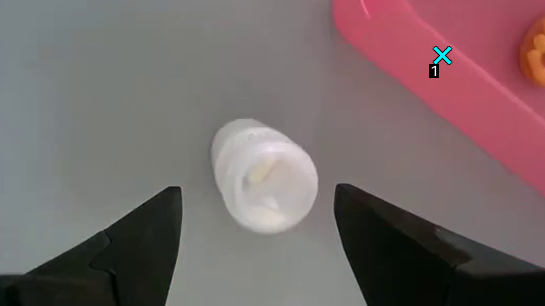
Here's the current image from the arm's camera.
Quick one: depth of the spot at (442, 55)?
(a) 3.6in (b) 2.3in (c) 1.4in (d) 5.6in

(d)

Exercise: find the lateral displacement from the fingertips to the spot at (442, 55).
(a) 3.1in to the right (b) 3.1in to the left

(a)

